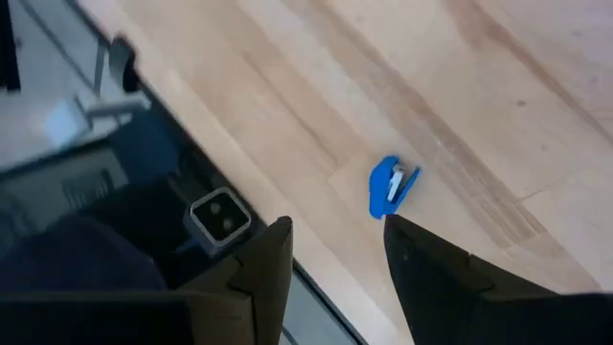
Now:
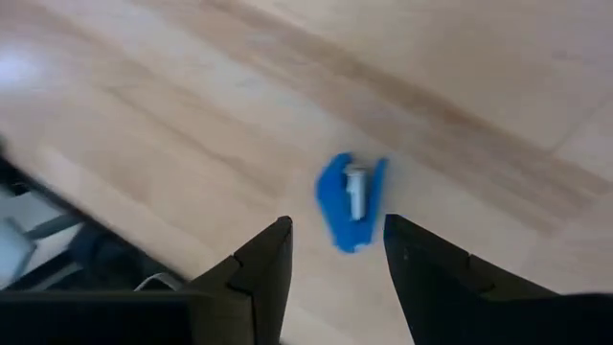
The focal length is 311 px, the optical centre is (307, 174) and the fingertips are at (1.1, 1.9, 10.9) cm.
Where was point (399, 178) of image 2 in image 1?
[424, 183]
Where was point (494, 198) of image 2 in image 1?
[477, 216]
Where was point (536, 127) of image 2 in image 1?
[516, 183]
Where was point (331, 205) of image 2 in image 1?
[376, 186]
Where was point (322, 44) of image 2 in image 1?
[406, 86]
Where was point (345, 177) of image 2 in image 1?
[392, 172]
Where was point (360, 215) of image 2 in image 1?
[392, 198]
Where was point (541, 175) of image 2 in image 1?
[509, 211]
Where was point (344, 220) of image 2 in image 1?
[381, 199]
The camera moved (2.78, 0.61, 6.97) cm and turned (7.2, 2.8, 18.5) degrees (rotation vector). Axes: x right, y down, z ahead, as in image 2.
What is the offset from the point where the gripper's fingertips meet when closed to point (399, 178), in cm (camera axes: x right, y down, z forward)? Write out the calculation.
In image 1: (424, 183)
Lens distortion: small
Corrected for the turn = (424, 183) rotated by (-7.2, -2.8, -18.5) degrees = (411, 186)
Shift in x = 411 - 399 = 12 px
Pixels from centre = 411 - 307 = 104 px
Depth = (focal length * move right - pixels from centre * move ahead) / shift = (311 * 2.78 - 104 * 6.97) / 12 = (864.58 - 724.88) / 12 = 139.7 / 12 = 11.6 cm
Right of the camera = (x - centre x) * depth / focal length = (399 - 307) * 11.6 / 311 = 3.4 cm
Down from the camera = (y - centre y) * depth / focal length = (178 - 174) * 11.6 / 311 = 0.1 cm
From the fingertips = (right, down, depth) - fingertips = (3.4, 0.1, 11.6) - (1.1, 1.9, 10.9) = (2.3, -1.8, 0.7) cm
If I closed now, would that point be between the fingertips? maybe
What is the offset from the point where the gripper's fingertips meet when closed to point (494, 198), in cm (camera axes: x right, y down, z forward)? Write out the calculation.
In image 1: (477, 216)
Lens distortion: small
Corrected for the turn = (477, 216) rotated by (-7.2, -2.8, -18.5) degrees = (471, 201)
Shift in x = 471 - 494 = -23 px
Pixels from centre = 471 - 307 = 164 px
Depth = (focal length * move right - pixels from centre * move ahead) / shift = (311 * 2.78 - 164 * 6.97) / (-23) = (864.58 - 1143.08) / (-23) = -278.5 / (-23) = 12.1 cm
Right of the camera = (x - centre x) * depth / focal length = (494 - 307) * 12.1 / 311 = 7.3 cm
Down from the camera = (y - centre y) * depth / focal length = (198 - 174) * 12.1 / 311 = 0.9 cm
From the fingertips = (right, down, depth) - fingertips = (7.3, 0.9, 12.1) - (1.1, 1.9, 10.9) = (6.2, -1.0, 1.2) cm
If I closed now, would that point be between the fingertips? no
